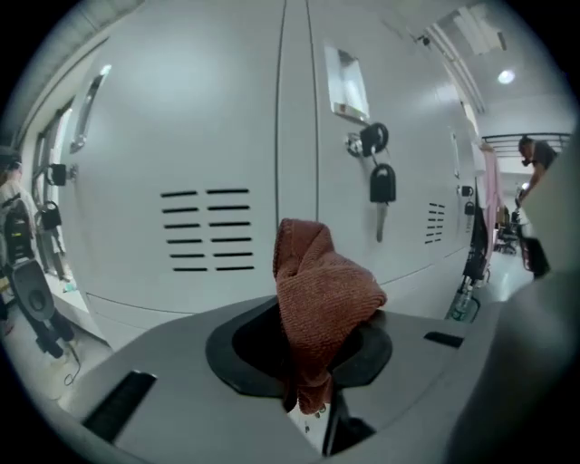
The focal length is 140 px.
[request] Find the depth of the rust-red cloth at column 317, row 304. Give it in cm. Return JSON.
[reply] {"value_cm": 7}
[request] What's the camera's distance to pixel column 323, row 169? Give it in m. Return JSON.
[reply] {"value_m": 0.32}
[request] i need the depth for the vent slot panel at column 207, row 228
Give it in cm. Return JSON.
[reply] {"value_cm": 29}
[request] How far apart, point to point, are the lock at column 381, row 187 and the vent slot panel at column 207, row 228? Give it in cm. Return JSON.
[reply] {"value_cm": 43}
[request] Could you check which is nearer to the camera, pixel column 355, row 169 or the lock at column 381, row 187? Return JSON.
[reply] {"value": "lock at column 381, row 187"}
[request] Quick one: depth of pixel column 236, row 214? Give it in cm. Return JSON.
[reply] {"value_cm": 30}
